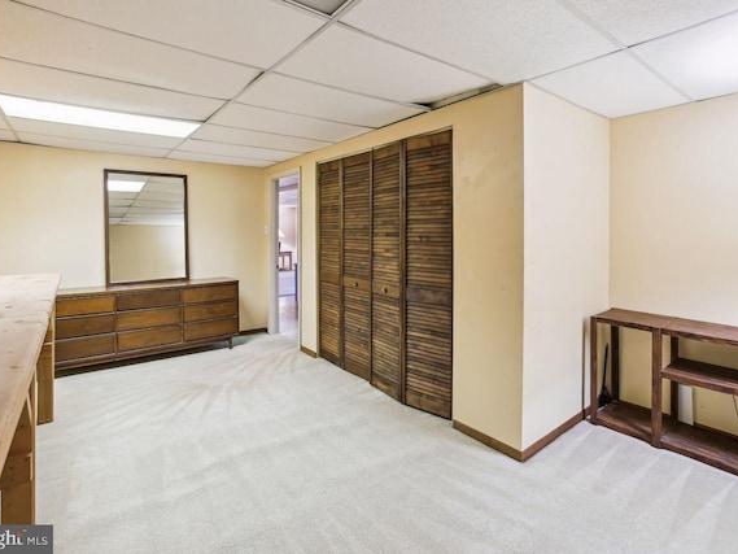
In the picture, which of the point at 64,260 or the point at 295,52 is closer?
the point at 295,52

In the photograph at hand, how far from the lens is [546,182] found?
2543mm

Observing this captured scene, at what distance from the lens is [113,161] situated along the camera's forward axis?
4.56 m

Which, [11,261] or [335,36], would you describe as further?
[11,261]

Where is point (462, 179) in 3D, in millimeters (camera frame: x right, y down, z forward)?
(640, -666, 2743)

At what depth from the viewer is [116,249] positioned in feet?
15.1

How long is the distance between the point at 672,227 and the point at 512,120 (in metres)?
1.50

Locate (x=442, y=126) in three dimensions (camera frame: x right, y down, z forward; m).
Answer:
(0.53, -1.08, 2.87)

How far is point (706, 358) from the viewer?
272 cm

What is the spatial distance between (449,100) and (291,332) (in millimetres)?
4054

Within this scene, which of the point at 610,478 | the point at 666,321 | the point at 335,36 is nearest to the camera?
the point at 335,36

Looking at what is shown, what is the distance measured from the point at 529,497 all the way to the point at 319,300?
2938mm

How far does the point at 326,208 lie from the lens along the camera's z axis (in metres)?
4.35

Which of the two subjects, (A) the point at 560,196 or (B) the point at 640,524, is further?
(A) the point at 560,196

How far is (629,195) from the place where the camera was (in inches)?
120

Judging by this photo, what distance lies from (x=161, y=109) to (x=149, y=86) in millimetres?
490

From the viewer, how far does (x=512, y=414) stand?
2.49m

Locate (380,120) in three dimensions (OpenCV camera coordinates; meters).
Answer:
(0.09, -1.24, 3.18)

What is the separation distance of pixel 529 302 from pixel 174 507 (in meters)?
2.27

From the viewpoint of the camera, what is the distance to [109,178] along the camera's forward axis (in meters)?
4.56

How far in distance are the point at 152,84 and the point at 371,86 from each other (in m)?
1.31

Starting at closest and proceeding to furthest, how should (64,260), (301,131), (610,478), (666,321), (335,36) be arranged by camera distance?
(335,36) → (610,478) → (666,321) → (301,131) → (64,260)

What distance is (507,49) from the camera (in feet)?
6.30
